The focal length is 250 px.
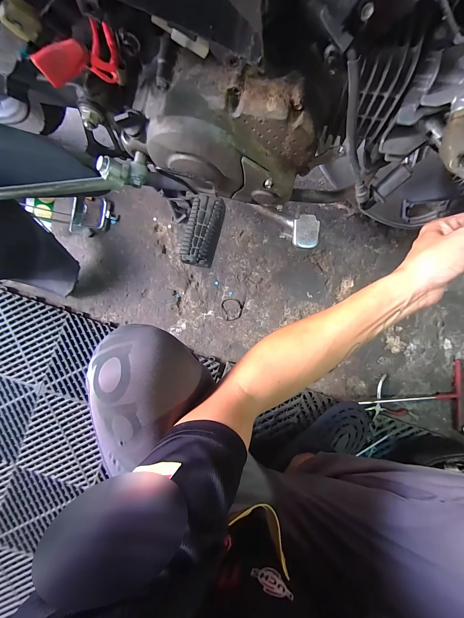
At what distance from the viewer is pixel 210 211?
0.338 metres

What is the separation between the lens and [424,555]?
29.9 cm

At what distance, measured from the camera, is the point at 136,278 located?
0.630 metres

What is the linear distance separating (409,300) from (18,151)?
0.525 m

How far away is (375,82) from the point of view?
0.843 ft

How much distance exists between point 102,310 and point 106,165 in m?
0.401

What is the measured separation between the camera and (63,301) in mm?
618

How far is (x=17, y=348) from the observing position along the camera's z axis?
61.0cm

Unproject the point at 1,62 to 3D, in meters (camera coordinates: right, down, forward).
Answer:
(-0.258, -0.277, 0.279)

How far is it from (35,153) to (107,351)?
11.68 inches

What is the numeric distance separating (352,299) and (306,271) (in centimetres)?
35.6

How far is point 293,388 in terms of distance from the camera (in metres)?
0.298

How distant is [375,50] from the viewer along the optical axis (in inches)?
9.47

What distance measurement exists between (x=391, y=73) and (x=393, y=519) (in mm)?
525

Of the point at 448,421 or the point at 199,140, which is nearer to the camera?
the point at 199,140

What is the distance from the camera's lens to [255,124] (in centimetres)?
27.0

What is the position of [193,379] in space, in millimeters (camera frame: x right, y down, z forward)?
(-45, 83, 291)

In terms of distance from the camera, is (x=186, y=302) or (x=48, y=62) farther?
(x=186, y=302)

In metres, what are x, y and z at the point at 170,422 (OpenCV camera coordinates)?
(-0.065, 0.120, 0.263)

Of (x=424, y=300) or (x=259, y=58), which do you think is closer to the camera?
(x=259, y=58)

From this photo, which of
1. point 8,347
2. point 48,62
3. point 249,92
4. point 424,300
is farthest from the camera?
point 8,347

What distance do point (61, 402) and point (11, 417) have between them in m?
0.126

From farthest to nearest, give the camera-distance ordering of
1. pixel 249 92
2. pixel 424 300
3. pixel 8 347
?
pixel 8 347 > pixel 424 300 > pixel 249 92
